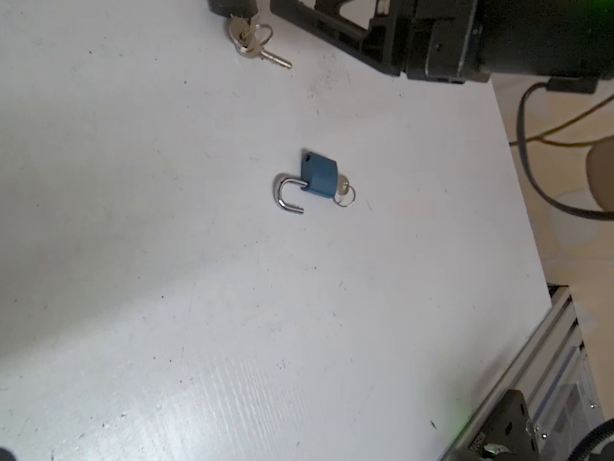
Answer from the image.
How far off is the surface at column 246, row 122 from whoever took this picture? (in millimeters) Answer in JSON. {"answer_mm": 258}
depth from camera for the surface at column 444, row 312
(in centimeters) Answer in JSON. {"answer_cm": 38.6}
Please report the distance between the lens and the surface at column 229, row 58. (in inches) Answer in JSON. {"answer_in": 10.1}
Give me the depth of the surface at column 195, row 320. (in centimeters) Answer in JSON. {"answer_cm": 21.5}
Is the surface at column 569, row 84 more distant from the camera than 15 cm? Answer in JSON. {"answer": true}
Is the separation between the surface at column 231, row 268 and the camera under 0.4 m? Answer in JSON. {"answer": true}
